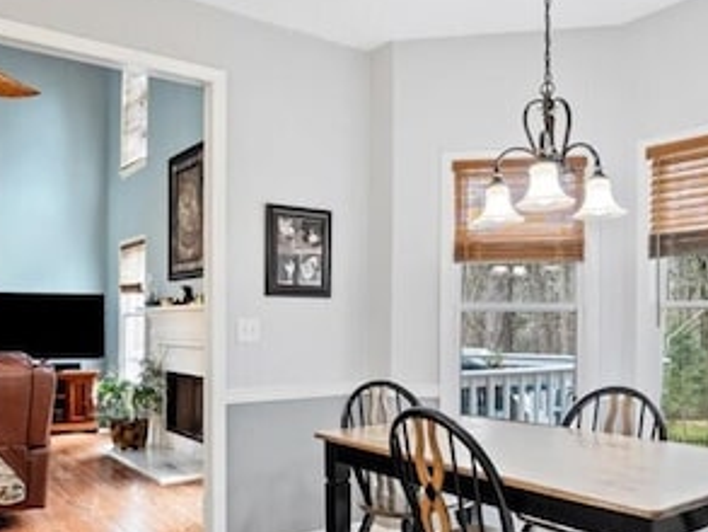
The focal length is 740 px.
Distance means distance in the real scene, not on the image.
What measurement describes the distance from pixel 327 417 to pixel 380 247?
3.20 ft

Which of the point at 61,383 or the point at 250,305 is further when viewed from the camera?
the point at 61,383

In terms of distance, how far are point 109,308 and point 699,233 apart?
267 inches

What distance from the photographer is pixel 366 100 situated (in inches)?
168

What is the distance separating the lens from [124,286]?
322 inches

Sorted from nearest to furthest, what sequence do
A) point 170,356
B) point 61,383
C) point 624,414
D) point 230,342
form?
point 624,414, point 230,342, point 170,356, point 61,383

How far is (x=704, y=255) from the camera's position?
3.41m

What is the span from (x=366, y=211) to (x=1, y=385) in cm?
230

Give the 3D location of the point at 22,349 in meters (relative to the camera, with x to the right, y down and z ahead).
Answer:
(-3.48, 0.90, 7.93)

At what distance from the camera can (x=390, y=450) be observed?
2400 millimetres

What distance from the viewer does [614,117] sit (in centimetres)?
380

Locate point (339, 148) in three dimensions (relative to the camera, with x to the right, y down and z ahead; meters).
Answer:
(-0.07, -0.63, 4.16)

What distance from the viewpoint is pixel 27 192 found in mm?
8328

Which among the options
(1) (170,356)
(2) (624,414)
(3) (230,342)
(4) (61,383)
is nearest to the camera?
(2) (624,414)

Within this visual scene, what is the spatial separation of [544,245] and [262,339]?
5.08ft

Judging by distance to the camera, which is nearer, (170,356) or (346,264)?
(346,264)

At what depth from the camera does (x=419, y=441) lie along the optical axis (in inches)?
86.6

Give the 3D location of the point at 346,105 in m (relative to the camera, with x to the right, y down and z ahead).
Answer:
(-0.03, -0.88, 4.20)

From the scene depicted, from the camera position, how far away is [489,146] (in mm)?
3972

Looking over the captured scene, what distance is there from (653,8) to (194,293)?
13.5 ft

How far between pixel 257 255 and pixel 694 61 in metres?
2.31

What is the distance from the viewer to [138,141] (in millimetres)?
7923
